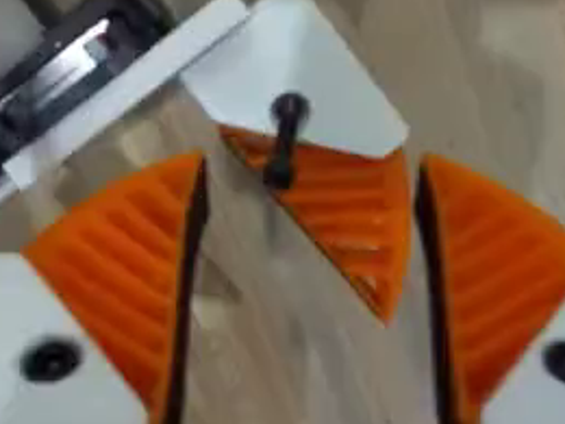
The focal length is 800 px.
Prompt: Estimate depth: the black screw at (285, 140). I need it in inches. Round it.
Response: 8 inches.

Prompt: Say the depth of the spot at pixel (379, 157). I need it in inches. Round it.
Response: 9 inches.

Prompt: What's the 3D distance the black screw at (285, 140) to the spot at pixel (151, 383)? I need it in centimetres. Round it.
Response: 10 centimetres.

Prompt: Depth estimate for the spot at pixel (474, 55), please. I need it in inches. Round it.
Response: 14 inches.

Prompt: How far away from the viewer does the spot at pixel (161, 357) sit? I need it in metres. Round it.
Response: 0.12 metres.

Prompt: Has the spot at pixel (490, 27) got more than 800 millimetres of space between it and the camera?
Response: No.

